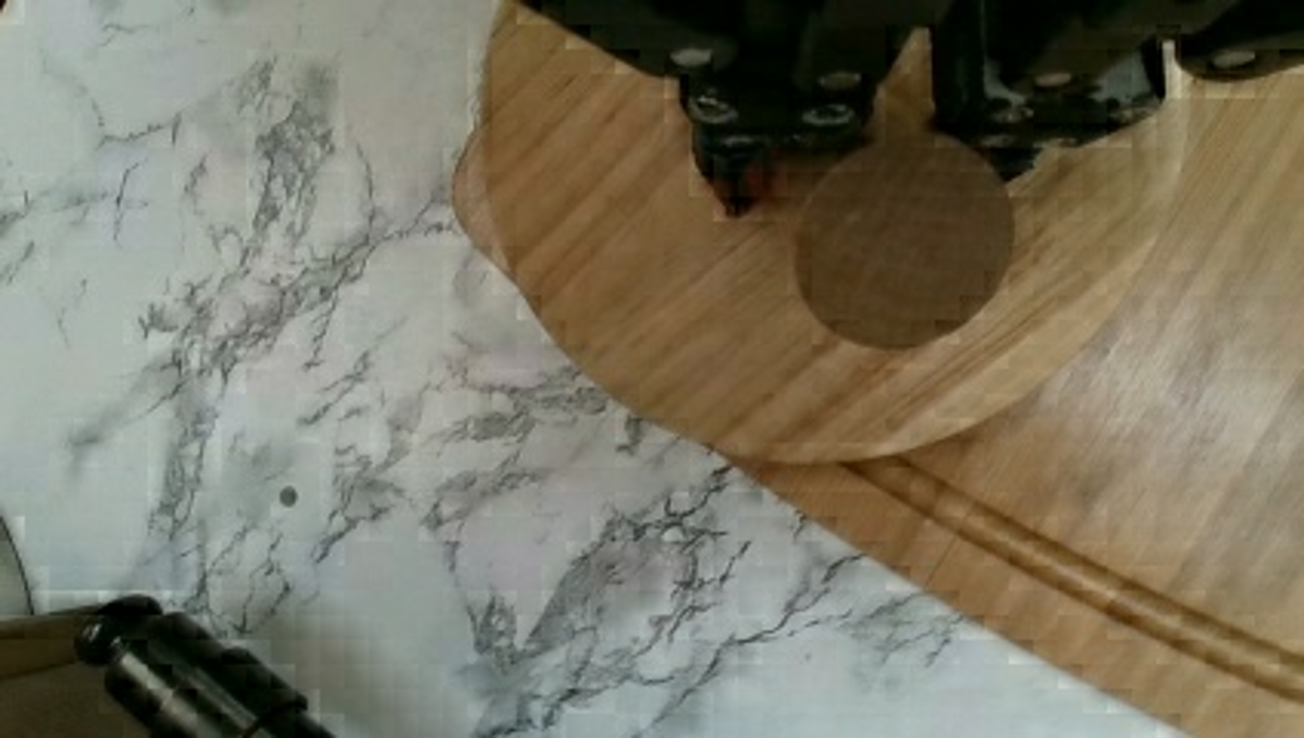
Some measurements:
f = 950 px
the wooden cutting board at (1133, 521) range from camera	217 millimetres.
